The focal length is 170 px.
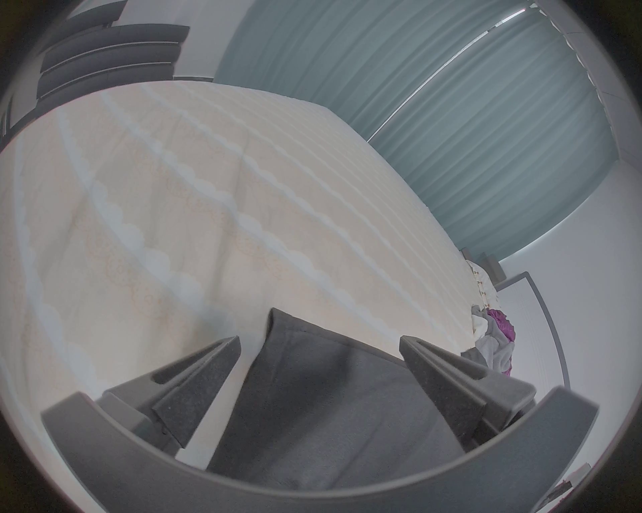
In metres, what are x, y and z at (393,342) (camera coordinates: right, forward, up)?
(0.084, 0.180, -0.099)

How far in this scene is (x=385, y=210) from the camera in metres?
0.379

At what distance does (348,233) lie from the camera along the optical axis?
0.231 metres

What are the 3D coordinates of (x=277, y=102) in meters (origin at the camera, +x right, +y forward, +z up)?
(-0.128, 0.403, 0.457)

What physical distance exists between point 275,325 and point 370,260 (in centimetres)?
16.1

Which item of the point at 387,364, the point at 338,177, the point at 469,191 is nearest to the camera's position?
the point at 387,364

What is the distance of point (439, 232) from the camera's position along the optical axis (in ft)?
2.618

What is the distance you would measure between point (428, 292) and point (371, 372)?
248mm

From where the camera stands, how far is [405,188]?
812 mm

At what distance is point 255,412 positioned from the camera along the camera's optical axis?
75 mm

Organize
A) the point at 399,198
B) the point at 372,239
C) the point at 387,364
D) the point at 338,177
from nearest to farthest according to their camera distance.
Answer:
the point at 387,364, the point at 372,239, the point at 338,177, the point at 399,198

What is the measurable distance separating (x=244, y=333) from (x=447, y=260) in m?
0.751

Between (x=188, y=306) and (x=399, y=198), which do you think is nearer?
(x=188, y=306)

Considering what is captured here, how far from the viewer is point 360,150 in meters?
0.634

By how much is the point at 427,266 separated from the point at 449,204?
125.2 centimetres

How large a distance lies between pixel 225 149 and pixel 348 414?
29.2cm

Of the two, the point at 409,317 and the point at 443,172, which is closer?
the point at 409,317

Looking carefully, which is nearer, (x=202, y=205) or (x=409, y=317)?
(x=202, y=205)

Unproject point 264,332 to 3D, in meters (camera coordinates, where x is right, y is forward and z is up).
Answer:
(-0.038, 0.109, -0.052)

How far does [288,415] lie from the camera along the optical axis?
0.272ft

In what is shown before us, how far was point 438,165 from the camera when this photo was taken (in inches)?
42.34

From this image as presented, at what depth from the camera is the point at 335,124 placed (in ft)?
2.241

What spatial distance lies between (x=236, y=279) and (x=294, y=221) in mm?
90
